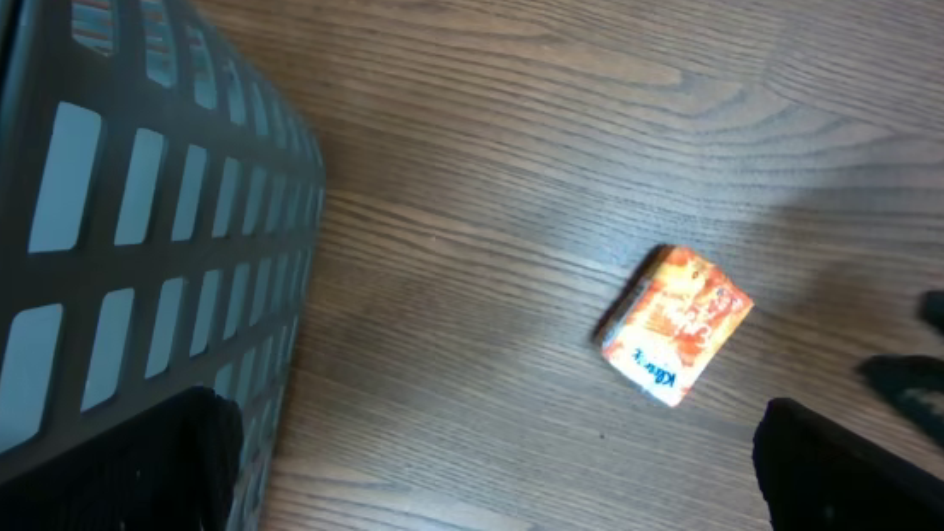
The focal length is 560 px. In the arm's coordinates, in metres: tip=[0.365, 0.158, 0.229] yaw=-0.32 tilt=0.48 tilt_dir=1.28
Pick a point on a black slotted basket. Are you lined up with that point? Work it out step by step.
Black slotted basket: at (135, 186)
Going straight down, the gripper lands at: (498, 293)
Gap right in the image ≈ -0.077 m
Gap up in the image ≈ 0.042 m
Image right, in the arm's axes = (cos(yaw), sin(yaw)) = (cos(-0.32), sin(-0.32)) = (0.949, -0.315)
Image up, in the arm's axes = (-sin(yaw), cos(yaw)) = (0.315, 0.949)
Move = gap right × image right + gap up × image up = -0.077 × (0.949, -0.315) + 0.042 × (0.315, 0.949) = (-0.060, 0.064) m
New position = tip + move = (0.365, 0.158) + (-0.060, 0.064) = (0.305, 0.222) m
Distance to move = √((-0.060)² + 0.064²) = 0.088 m
Lined up (within 0.02 m)? 0.088 ≥ 0.02, so no
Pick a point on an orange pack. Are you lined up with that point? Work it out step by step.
Orange pack: at (685, 308)
Going straight down, the gripper lands at: (498, 293)
Gap right in the image ≈ 0.103 m
Gap up in the image ≈ -0.005 m
Image right, in the arm's axes = (cos(yaw), sin(yaw)) = (cos(-0.32), sin(-0.32)) = (0.949, -0.315)
Image up, in the arm's axes = (-sin(yaw), cos(yaw)) = (0.315, 0.949)
Move = gap right × image right + gap up × image up = 0.103 × (0.949, -0.315) + (-0.005) × (0.315, 0.949) = (0.096, -0.037) m
New position = tip + move = (0.365, 0.158) + (0.096, -0.037) = (0.461, 0.121) m
Distance to move = √(0.096² + (-0.037)²) = 0.103 m
Lined up (within 0.02 m)? 0.103 ≥ 0.02, so no
